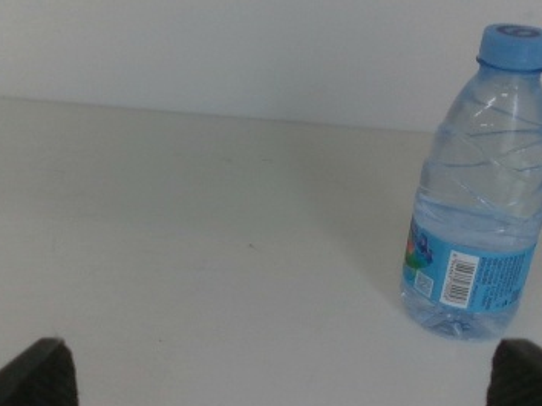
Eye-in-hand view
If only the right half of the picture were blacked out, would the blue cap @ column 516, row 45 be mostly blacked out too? yes
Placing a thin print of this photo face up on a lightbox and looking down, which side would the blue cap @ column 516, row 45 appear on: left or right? right
